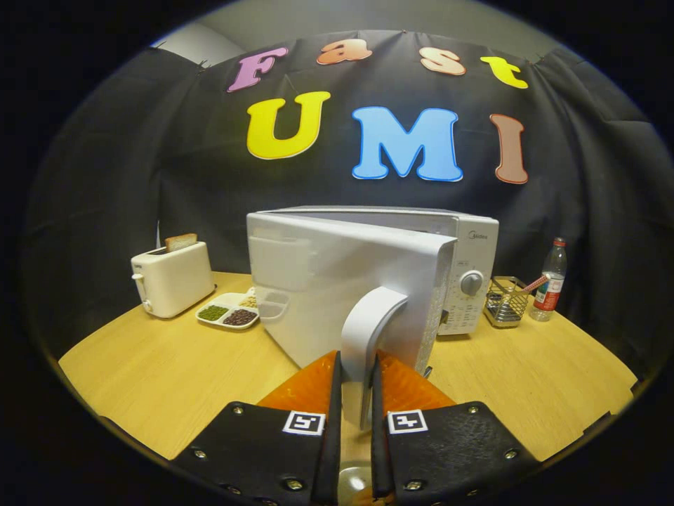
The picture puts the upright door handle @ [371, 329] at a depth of 4 in.
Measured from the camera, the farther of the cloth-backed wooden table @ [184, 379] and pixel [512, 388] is the cloth-backed wooden table @ [184, 379].
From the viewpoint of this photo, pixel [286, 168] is 27 in away.
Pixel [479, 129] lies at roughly 21 in from the camera.
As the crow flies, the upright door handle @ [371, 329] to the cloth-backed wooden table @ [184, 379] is 14 in.
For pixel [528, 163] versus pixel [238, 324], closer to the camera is pixel [238, 324].
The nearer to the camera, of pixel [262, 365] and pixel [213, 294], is pixel [262, 365].
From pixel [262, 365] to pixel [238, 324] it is 6 in.
